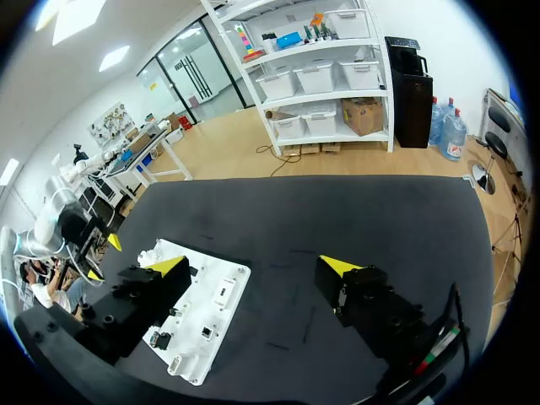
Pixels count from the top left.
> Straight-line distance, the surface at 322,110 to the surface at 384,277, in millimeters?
1553
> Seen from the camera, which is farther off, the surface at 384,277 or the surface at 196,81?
surface at 196,81
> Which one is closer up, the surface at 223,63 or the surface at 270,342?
surface at 270,342
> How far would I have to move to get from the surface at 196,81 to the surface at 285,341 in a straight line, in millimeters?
3722
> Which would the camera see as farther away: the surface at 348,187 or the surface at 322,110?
surface at 322,110
